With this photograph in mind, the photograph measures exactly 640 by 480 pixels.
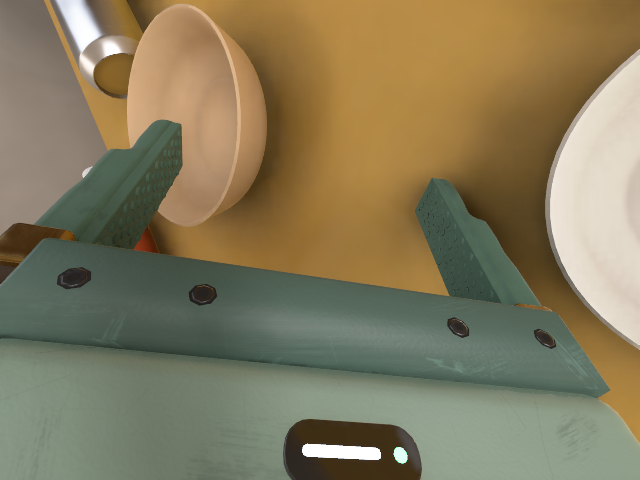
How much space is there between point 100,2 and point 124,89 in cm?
6.4

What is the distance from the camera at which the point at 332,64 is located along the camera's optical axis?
0.190 meters

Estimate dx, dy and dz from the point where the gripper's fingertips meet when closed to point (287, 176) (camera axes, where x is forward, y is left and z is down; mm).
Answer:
(74, 17, -12)

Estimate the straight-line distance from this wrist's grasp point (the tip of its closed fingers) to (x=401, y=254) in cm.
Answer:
6.9

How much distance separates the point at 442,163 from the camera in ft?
0.525

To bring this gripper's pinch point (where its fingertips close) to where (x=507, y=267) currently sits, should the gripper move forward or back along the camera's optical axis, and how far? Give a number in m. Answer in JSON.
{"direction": "back", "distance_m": 0.039}

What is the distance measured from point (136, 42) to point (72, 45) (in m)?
0.049

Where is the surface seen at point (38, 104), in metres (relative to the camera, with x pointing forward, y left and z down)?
(1.282, 1.087, -0.523)

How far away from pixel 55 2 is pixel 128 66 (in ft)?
0.255

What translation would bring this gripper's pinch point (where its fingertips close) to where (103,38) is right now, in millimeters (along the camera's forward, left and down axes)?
(107, 163, -125)

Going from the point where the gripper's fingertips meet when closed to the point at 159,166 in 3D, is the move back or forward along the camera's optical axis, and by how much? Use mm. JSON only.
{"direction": "back", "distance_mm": 36}

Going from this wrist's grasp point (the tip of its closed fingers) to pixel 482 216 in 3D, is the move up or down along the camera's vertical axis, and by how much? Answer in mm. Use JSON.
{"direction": "down", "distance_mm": 20}

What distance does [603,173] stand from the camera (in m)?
0.117

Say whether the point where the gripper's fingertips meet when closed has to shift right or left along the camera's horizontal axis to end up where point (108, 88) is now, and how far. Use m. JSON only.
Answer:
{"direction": "left", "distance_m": 0.178}

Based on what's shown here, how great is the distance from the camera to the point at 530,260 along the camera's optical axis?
0.143 meters

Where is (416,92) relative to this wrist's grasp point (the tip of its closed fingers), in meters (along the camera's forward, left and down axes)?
(0.013, -0.052, -0.041)

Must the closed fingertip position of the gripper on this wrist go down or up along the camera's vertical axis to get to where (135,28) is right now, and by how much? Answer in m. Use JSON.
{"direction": "up", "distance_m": 0.147}

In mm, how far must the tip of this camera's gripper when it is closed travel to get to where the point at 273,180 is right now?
88

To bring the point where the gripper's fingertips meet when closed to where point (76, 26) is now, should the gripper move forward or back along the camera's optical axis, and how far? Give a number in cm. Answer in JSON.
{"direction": "forward", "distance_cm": 11.2}

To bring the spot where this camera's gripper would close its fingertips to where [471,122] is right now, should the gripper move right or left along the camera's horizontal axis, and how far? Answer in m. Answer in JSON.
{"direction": "right", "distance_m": 0.073}
